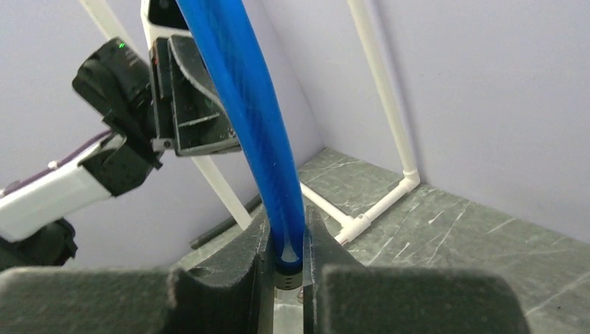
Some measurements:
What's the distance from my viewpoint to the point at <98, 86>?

~326 mm

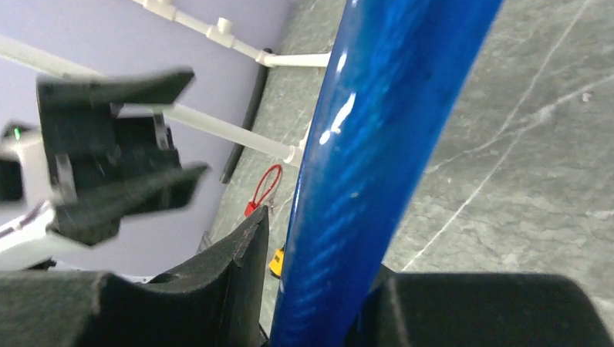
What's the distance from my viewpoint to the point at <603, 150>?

~269 mm

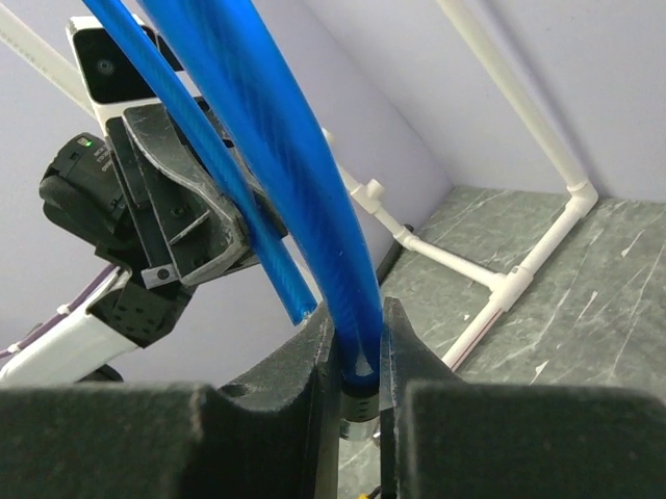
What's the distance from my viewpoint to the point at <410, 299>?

~864 mm

